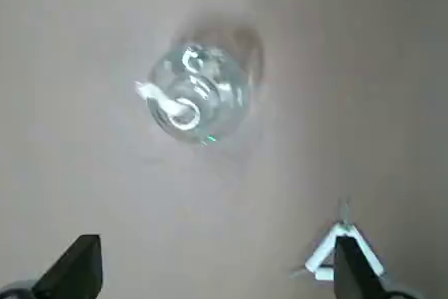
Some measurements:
What left/right and up/down correction puts the lamp located at (197, 93) dead ahead of the jaws?
A. left by 0.025 m and up by 0.049 m
B. left by 0.025 m and down by 0.049 m
C. right by 0.025 m and down by 0.049 m
D. right by 0.025 m and up by 0.049 m
A
Give the lateral move that would center the gripper on the triangle located at (321, 251).
A. right by 0.082 m
B. left by 0.082 m
A
What is the up/down distance the TCP must travel in the tool frame to align with the triangle located at (321, 251)?
A. up by 0.111 m
B. down by 0.111 m
B
how far do the fingers have to go forward to get to the lamp located at (197, 93)
A. 0.131 m
B. 0.076 m
A
How much approach distance remains between the fingertips and the triangle located at (321, 251)?
A. 0.420 m
B. 0.215 m
B
